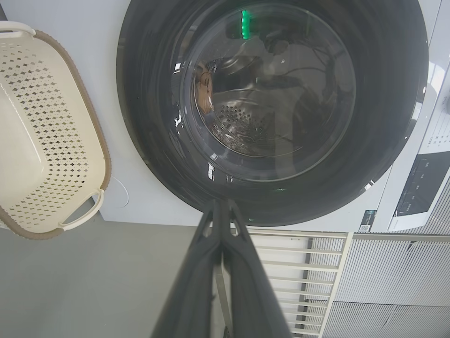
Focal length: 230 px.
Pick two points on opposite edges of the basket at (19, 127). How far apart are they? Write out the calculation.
Real size: about 26.9 cm
Edges: (19, 23), (19, 234)
Size in pixels = 234 - 23 = 211 px
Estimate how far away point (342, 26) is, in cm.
30.6
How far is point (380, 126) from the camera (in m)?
0.347
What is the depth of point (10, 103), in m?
0.389
